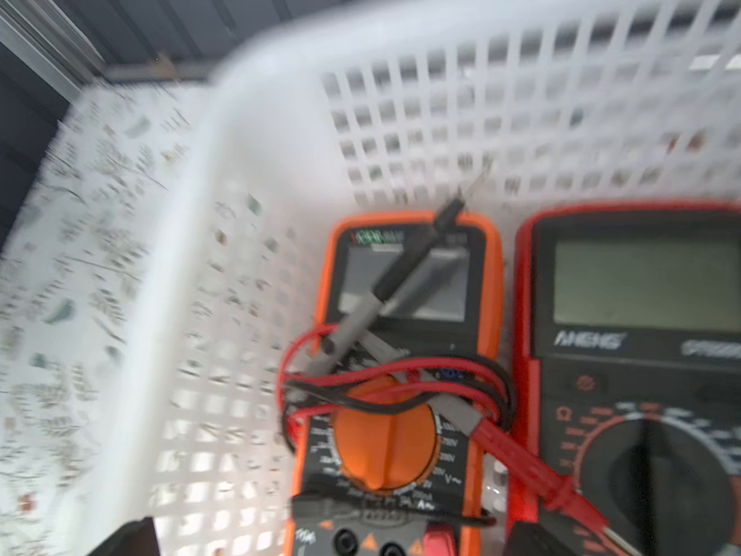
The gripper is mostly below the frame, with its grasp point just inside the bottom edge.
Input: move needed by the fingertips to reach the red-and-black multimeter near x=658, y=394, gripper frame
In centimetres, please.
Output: Right 11.5 centimetres / up 0.8 centimetres / forward 5.0 centimetres.
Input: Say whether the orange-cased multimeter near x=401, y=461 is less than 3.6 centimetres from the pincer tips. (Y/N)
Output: N.
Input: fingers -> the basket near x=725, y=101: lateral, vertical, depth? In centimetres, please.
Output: Right 14.0 centimetres / up 9.6 centimetres / forward 9.5 centimetres.
